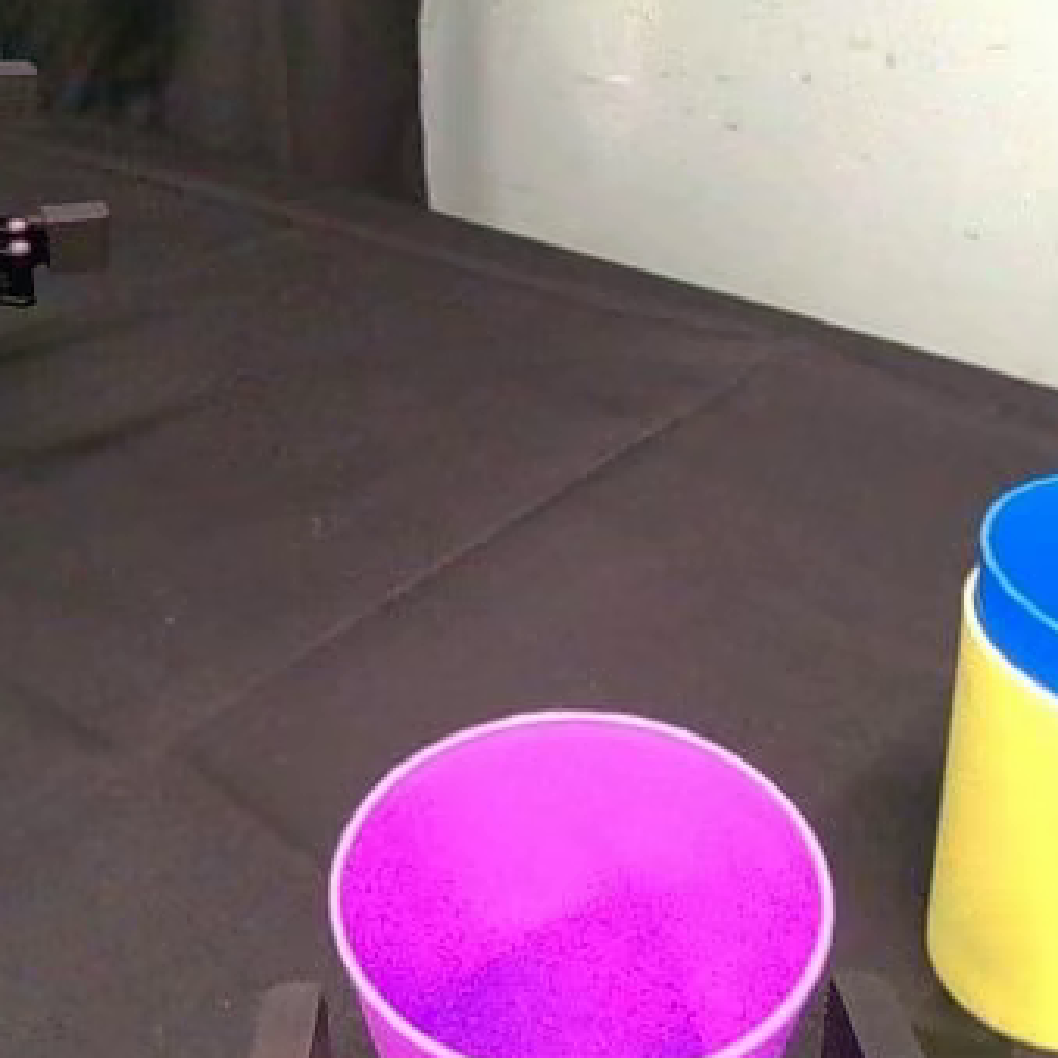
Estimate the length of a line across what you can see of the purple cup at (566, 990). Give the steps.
Actual size: about 5.9 cm
Edge pixels: (363, 1005), (823, 973)
Size in the image = sqrt((823 - 363)^2 + (1005 - 973)^2) = 461 px
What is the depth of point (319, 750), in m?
0.300
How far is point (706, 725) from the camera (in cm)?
30.5
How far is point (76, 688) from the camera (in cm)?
32.0
